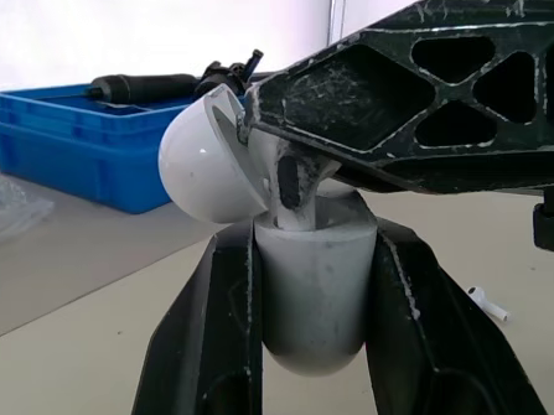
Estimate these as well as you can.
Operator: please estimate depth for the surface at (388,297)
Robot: ~7.0 cm
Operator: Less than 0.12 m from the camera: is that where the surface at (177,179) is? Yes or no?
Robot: Yes
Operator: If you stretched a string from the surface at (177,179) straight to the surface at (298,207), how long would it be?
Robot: ~1.8 cm
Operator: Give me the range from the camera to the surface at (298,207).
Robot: ~7.3 cm
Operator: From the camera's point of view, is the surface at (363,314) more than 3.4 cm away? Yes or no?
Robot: Yes
